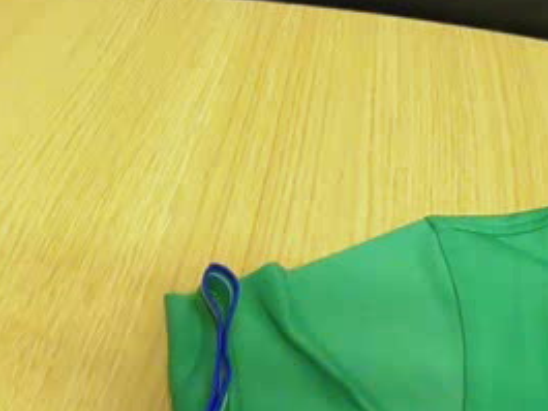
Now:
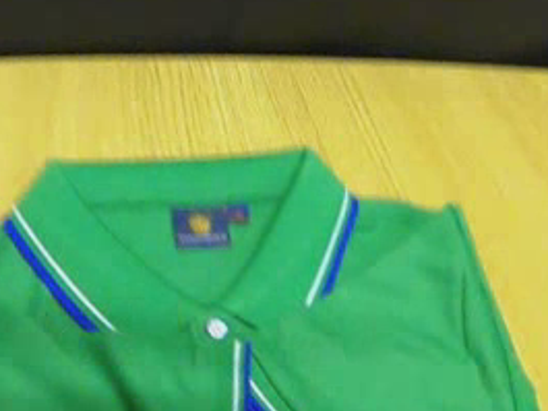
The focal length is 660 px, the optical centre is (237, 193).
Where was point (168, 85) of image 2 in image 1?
out of view
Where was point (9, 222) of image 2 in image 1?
out of view
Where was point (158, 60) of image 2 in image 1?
out of view
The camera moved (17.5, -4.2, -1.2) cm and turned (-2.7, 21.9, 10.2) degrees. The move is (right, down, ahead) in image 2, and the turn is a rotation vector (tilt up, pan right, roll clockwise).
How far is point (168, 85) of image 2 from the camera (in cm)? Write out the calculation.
In image 1: out of view, so can't triangulate
Depth ≈ 41.6 cm
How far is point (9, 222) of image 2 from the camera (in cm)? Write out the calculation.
In image 1: out of view, so can't triangulate
Depth ≈ 31.3 cm
